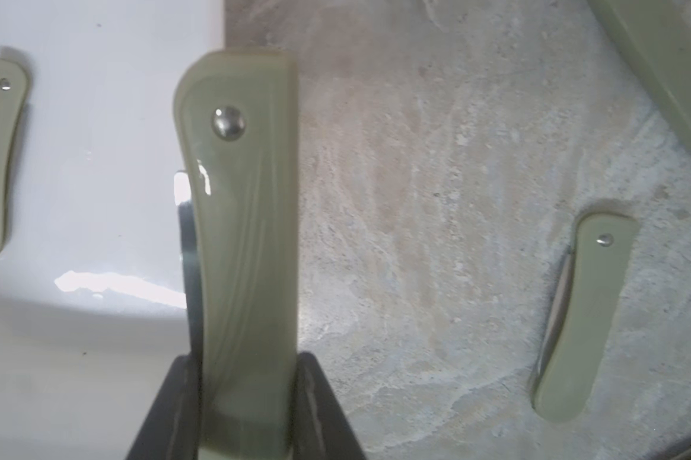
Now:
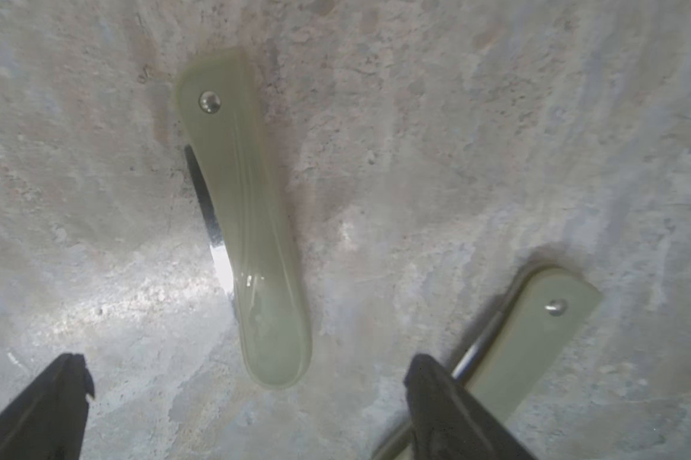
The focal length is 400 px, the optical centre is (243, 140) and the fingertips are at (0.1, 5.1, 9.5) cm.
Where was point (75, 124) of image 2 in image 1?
[505, 212]
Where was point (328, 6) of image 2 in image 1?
[684, 215]
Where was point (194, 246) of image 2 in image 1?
[531, 309]
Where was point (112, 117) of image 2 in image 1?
[528, 218]
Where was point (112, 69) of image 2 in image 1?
[544, 194]
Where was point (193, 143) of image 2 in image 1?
[578, 255]
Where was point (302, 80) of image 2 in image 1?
[648, 247]
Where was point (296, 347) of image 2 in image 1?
[574, 401]
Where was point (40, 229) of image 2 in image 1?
[448, 258]
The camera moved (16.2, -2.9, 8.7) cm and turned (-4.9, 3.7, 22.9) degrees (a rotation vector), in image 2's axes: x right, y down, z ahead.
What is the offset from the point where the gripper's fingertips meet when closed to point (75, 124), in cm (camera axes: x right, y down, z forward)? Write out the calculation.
Same point in image 1: (505, 212)
Lens distortion: small
With the camera's turn undone = (505, 212) rotated by (4.9, -3.7, -22.9) degrees = (470, 78)
Shift in x = 470 - 75 = 395 px
Pixels from centre = 470 - 243 = 227 px
Depth = (focal length * move right - pixels from centre * move ahead) / shift = (400 * 16.2 - 227 * 8.7) / 395 = (6480 - 1974.9) / 395 = 4505.1 / 395 = 11.4 cm
Right of the camera = (x - centre x) * depth / focal length = (75 - 243) * 11.4 / 400 = -4.8 cm
Down from the camera = (y - centre y) * depth / focal length = (124 - 140) * 11.4 / 400 = -0.5 cm
From the fingertips = (right, down, depth) - fingertips = (-4.8, -0.5, 11.4) - (0.1, 5.1, 9.5) = (-4.9, -5.6, 1.9) cm
If I closed now, would that point be between the fingertips? no
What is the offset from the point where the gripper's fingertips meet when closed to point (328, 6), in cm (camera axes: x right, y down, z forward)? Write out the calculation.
Same point in image 1: (684, 215)
Lens distortion: small
With the camera's turn undone = (684, 215) rotated by (4.9, -3.7, -22.9) degrees = (622, 16)
Shift in x = 622 - 328 = 294 px
Pixels from centre = 622 - 243 = 379 px
Depth = (focal length * move right - pixels from centre * move ahead) / shift = (400 * 16.2 - 379 * 8.7) / 294 = (6480 - 3297.3) / 294 = 3182.7 / 294 = 10.8 cm
Right of the camera ≈ 2.3 cm
Down from the camera ≈ -3.4 cm
From the fingertips = (right, down, depth) - fingertips = (2.3, -3.4, 10.8) - (0.1, 5.1, 9.5) = (2.2, -8.5, 1.3) cm
If I closed now, would that point be between the fingertips? no
